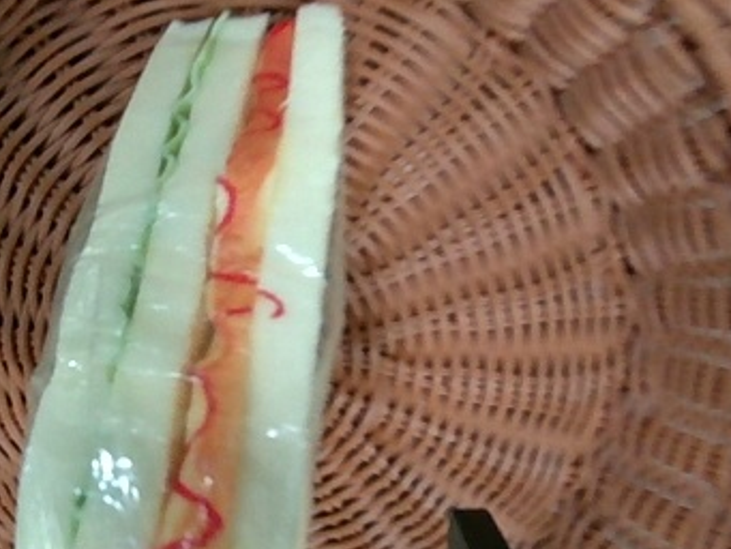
Taking the point at [301, 541] as the reference, how far behind it is the round reddish-brown wicker basket near [631, 236] in depth, in centimetres? Reply in plain English.
Along the depth axis, the round reddish-brown wicker basket near [631, 236] lies beyond the point at [301, 541] by 8.6 cm.

From this vantage point, how far off is the wrapped white-bread triangular sandwich near [191, 389], in centimetres? Reply in plain English.
The camera depth at the wrapped white-bread triangular sandwich near [191, 389] is 14.9 cm.

Checking: how far is the point at [127, 372] from my camera right now, in centimetres? Reply in plain English.
From the lens, the point at [127, 372] is about 15.1 cm away.

The round reddish-brown wicker basket near [631, 236] from the wrapped white-bread triangular sandwich near [191, 389], distance, in centimetres? Reply in plain English.
Between the round reddish-brown wicker basket near [631, 236] and the wrapped white-bread triangular sandwich near [191, 389], the distance is 13.2 cm.

From this vantage point, how far off is the point at [82, 260], in centimetres? Reply in plain English.
The picture puts the point at [82, 260] at a depth of 16.5 cm.

Say the depth of the point at [384, 344]. (Unit: centimetres) Reply in plain English.
In camera coordinates, the point at [384, 344] has a depth of 23.8 cm.

